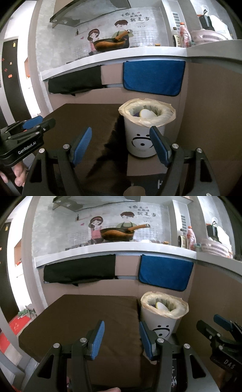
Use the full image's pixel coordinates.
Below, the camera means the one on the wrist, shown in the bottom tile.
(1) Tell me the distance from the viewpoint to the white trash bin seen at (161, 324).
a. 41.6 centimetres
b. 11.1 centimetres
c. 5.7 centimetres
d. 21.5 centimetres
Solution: a.
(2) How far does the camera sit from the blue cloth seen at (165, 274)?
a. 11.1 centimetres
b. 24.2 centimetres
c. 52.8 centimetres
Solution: c.
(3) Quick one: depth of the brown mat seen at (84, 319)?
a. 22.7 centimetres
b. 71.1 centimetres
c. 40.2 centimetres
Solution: c.
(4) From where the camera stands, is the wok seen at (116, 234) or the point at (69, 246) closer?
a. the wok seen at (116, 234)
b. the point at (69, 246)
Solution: a.
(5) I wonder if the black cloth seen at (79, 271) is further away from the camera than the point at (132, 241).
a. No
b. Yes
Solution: a.
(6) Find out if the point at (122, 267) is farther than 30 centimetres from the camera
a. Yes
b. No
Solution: a.
